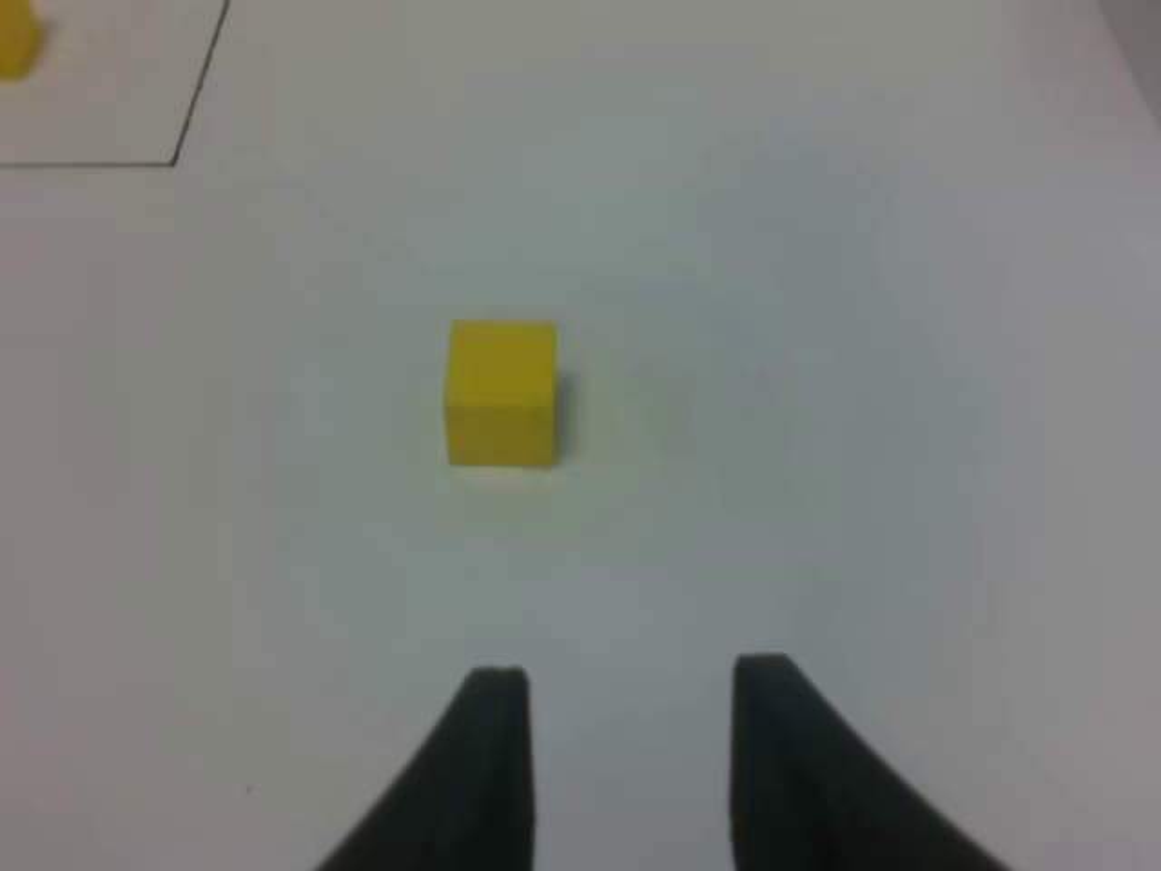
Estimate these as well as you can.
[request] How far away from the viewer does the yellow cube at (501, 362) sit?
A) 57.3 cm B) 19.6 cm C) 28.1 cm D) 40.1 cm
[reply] D
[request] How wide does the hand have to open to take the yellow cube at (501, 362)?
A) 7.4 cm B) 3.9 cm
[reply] B
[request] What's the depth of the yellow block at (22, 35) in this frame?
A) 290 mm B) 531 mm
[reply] B
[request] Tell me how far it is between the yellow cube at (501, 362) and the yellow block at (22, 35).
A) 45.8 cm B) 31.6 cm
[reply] B
